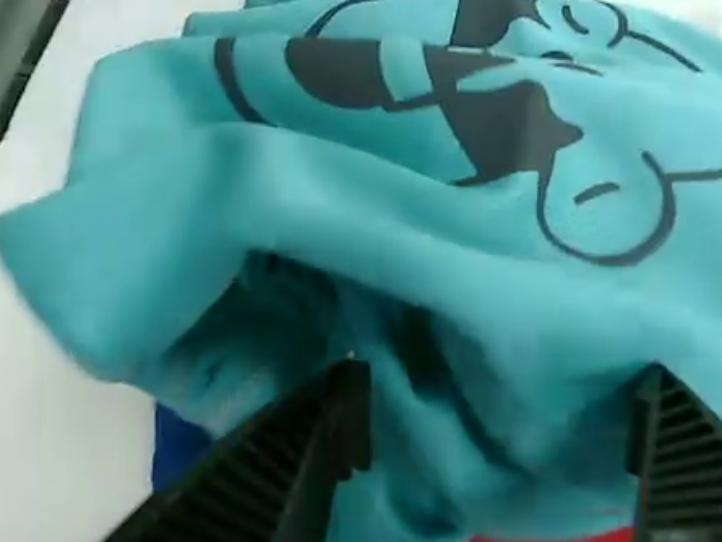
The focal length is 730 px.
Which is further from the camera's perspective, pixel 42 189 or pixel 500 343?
pixel 42 189

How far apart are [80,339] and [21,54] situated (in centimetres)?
30.4

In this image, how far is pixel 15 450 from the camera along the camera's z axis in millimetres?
312

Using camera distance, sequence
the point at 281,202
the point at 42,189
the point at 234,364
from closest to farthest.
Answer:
the point at 281,202 < the point at 234,364 < the point at 42,189

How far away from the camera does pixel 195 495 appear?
0.094 metres

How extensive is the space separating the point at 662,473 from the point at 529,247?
43 millimetres

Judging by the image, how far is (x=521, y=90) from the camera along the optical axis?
0.428 ft

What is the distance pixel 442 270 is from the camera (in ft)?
0.379

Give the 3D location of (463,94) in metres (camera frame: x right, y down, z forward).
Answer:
(0.018, -0.032, 0.132)

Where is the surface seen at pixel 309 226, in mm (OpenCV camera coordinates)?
(-8, -7, 115)

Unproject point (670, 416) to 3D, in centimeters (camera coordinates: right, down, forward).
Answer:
(4.6, 2.1, 10.6)

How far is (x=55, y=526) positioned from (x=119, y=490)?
0.103 ft

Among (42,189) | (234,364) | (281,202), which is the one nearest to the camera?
(281,202)

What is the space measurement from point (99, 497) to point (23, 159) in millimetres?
162

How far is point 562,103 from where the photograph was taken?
0.130 meters

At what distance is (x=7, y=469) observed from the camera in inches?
12.24

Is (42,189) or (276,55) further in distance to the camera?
(42,189)

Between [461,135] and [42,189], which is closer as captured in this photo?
[461,135]

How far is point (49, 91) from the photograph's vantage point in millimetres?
357

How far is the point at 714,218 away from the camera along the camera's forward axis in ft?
0.418

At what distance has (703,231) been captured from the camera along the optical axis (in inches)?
4.99

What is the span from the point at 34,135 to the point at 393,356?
27.9 cm

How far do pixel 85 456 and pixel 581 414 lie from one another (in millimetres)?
231
